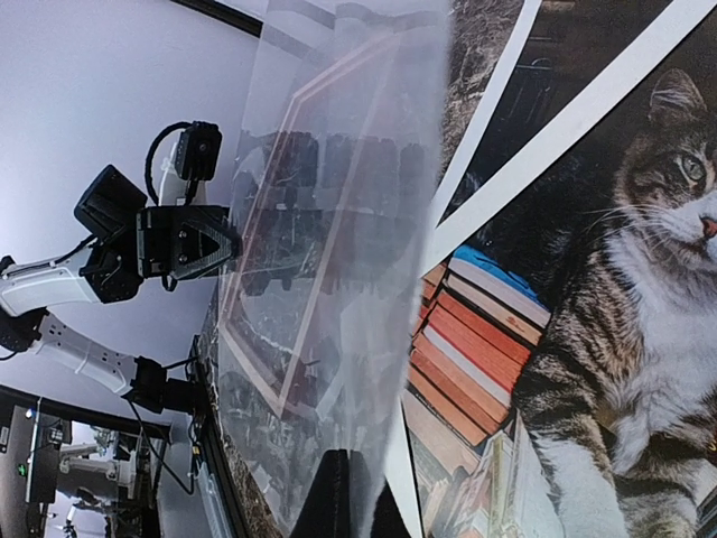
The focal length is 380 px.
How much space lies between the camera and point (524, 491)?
0.148 metres

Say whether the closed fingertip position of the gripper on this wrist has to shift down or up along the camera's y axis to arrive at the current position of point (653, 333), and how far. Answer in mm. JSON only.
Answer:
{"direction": "up", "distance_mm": 25}

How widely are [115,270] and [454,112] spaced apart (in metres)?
0.387

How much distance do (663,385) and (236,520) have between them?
48.0 centimetres

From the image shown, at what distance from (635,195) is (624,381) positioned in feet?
0.279

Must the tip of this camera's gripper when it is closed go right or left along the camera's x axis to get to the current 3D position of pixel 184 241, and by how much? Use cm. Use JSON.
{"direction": "left", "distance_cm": 14.3}

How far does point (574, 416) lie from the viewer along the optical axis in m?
0.143

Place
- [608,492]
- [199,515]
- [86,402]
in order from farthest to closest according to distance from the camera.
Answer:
[86,402] > [199,515] > [608,492]

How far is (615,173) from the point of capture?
0.154 metres

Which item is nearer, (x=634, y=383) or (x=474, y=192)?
(x=634, y=383)

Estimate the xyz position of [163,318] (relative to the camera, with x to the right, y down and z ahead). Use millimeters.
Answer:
(-429, 115, 815)

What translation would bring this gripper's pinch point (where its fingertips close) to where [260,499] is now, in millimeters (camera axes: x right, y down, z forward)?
(-99, 206, 276)

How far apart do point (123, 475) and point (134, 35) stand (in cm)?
149.3

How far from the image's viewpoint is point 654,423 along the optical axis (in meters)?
0.110

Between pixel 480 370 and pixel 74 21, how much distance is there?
3.136 ft

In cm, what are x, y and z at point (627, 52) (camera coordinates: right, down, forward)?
(15.7, -12.2, 15.1)

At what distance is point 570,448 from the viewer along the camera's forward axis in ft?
0.453

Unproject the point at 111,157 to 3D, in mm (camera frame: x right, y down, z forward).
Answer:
(-505, -239, 688)

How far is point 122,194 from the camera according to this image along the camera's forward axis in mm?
345

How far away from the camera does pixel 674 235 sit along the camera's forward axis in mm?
123

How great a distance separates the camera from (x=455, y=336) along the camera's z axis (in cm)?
21.8

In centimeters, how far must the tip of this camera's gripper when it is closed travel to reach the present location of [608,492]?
11.8

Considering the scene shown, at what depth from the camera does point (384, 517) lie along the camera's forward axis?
6.1cm

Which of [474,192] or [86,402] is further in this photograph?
[86,402]

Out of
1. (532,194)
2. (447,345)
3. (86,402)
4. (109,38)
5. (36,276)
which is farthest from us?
(86,402)

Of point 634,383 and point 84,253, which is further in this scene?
point 84,253

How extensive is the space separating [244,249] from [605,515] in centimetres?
30.6
